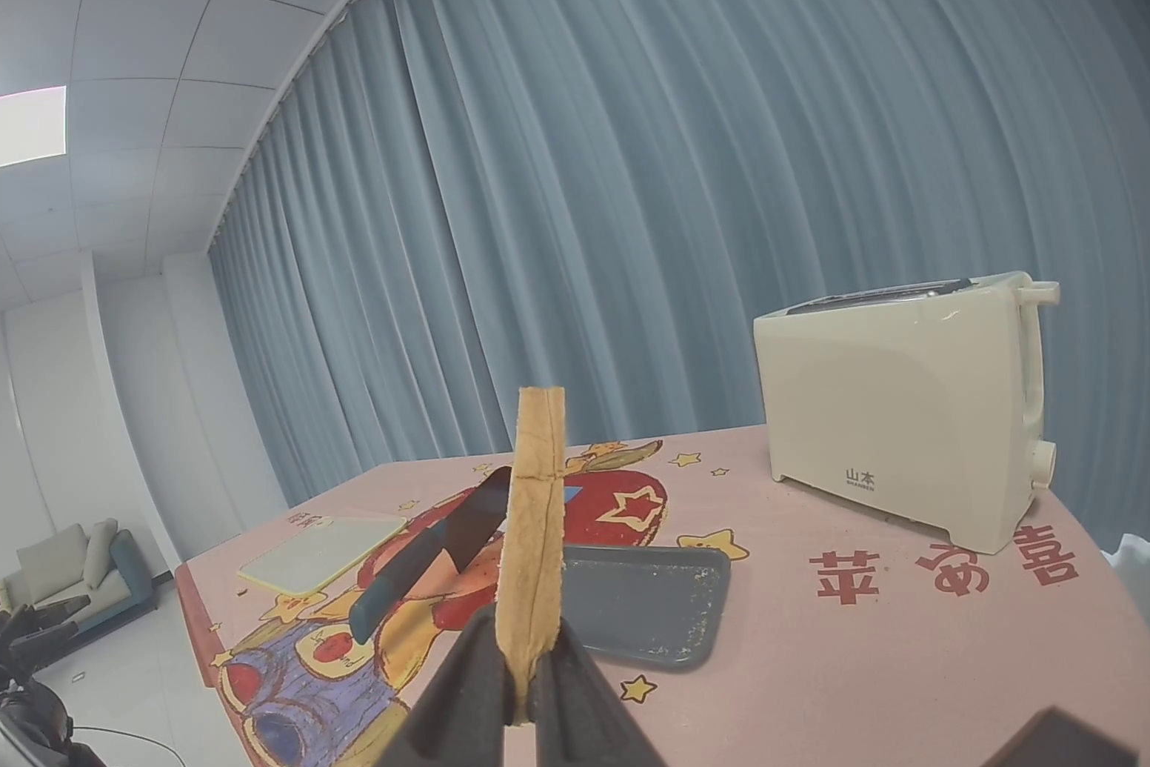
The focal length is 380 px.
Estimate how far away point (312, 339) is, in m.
2.093
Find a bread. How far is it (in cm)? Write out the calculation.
Position in the image: (535, 525)
Edges: (501, 550), (562, 553)
Span in the image = √((562 − 501)² + (553 − 550)²) = 61 px
Real span ≈ 1.3 cm
Distance from the camera = focal length × real span ÷ span in the image = 380 × 1.3 ÷ 61 = 8.1 cm
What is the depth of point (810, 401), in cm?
27.0
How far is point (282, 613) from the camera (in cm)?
35.3
